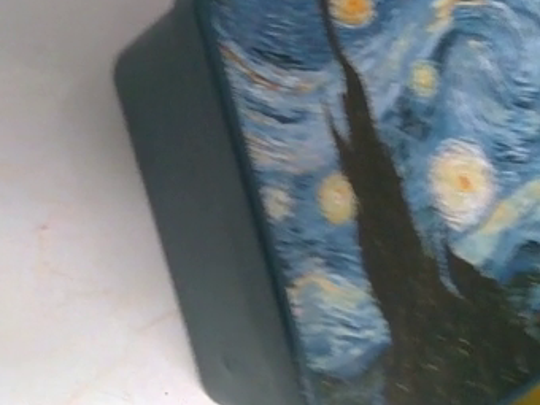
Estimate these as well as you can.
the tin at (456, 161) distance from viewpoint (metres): 0.16
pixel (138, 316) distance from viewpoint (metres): 0.19
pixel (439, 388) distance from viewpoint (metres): 0.15
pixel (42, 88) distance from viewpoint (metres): 0.18
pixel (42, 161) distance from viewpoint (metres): 0.18
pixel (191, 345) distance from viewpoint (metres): 0.20
